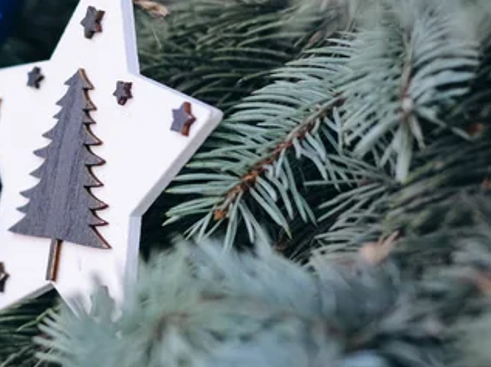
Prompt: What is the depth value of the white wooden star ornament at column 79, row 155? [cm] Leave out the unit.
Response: 36.3

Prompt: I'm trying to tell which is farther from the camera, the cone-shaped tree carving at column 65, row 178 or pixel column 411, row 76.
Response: cone-shaped tree carving at column 65, row 178

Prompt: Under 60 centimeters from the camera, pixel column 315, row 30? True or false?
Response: true

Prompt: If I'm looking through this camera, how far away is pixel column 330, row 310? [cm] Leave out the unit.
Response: 28.2

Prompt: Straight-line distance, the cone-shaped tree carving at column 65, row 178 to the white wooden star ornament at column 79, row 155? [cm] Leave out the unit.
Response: 0.7

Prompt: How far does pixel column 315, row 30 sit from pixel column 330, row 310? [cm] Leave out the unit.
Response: 10.8

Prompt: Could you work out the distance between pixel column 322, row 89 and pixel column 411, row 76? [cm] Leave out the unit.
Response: 3.4

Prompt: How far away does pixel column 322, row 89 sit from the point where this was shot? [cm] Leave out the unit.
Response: 34.1

